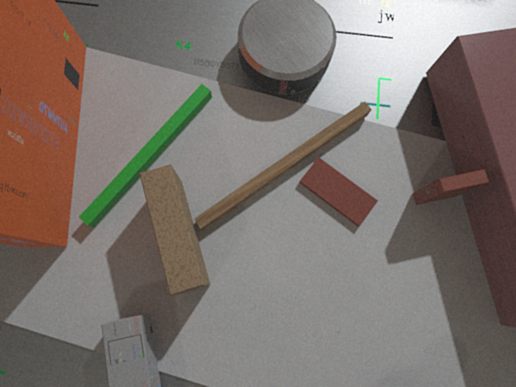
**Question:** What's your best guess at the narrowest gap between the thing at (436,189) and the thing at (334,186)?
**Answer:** 3 cm

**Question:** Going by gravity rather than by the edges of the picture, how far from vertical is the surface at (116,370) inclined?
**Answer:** 90°

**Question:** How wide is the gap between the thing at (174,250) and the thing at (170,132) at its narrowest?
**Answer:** 2 cm

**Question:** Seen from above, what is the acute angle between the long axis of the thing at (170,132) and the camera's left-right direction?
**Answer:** 51°

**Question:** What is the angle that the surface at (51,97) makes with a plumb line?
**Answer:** 0°

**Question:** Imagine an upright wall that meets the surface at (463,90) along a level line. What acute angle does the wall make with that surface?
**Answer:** 0°

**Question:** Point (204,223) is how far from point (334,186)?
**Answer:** 11 cm

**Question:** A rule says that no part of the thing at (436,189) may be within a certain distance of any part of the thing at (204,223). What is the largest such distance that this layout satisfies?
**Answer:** 8 cm

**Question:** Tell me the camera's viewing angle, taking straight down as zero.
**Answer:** 12°

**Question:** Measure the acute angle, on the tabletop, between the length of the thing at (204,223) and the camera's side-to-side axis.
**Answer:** 36°

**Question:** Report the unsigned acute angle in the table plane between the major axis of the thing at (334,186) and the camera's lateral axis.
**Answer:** 38°

